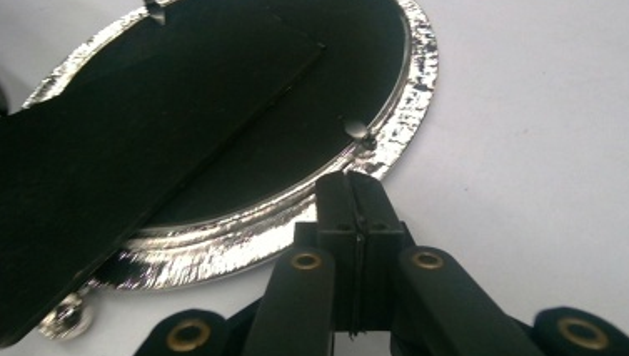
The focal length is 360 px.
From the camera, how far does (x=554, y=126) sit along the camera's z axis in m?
0.14

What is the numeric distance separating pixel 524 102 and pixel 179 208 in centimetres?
13.4

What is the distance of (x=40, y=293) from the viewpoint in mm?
85

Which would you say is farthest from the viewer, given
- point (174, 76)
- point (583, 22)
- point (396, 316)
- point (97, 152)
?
point (583, 22)

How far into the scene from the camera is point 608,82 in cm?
15.1

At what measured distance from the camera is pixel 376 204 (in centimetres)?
8.1

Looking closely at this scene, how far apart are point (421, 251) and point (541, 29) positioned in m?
0.15

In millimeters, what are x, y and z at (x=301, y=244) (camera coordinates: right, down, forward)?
(-3, 14, 76)

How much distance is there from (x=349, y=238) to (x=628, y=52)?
0.17m

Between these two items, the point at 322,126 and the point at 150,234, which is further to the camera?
the point at 322,126

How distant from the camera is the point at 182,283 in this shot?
0.08 metres

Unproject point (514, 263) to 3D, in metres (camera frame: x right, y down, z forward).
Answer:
(0.061, 0.026, 0.110)

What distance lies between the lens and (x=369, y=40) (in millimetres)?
138

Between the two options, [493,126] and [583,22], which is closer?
[493,126]

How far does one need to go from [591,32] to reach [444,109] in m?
0.09

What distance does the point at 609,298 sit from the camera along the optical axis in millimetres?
106

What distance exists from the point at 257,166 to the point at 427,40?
0.292 feet

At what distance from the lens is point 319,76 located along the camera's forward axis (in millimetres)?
123

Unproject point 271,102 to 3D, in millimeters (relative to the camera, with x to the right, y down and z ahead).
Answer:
(-13, -23, 110)

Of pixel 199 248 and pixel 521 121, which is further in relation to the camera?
pixel 521 121

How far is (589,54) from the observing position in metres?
0.16

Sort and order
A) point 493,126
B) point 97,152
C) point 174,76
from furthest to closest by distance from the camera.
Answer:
point 493,126 → point 174,76 → point 97,152
